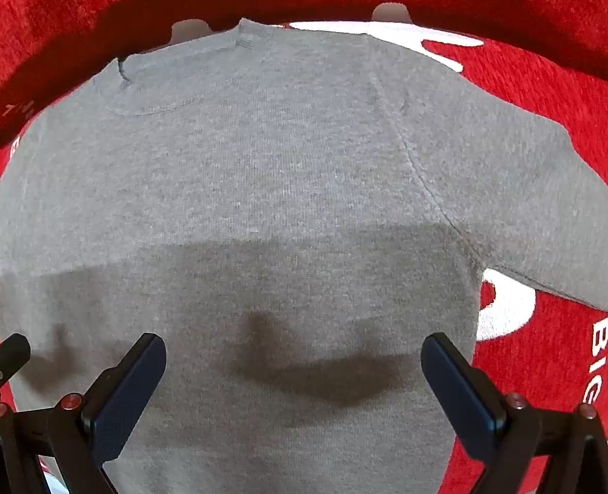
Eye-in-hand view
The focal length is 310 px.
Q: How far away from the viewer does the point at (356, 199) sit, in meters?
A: 0.188 meters.
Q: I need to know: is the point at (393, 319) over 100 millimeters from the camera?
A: Yep.
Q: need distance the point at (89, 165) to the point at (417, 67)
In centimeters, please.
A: 27.8 centimeters.
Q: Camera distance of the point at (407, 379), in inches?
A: 6.7 inches.
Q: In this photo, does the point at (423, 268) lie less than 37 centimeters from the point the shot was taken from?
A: Yep.
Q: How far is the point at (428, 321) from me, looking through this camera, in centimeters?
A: 17.3 centimeters.
